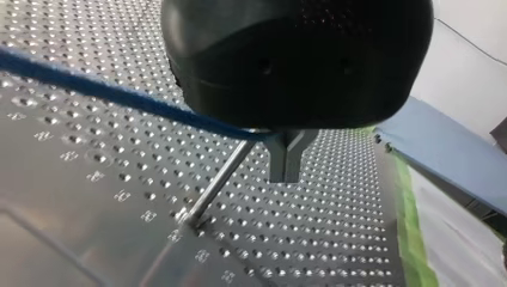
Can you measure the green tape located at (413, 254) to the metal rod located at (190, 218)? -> 11.4 inches
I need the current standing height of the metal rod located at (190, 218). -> 2.6 inches
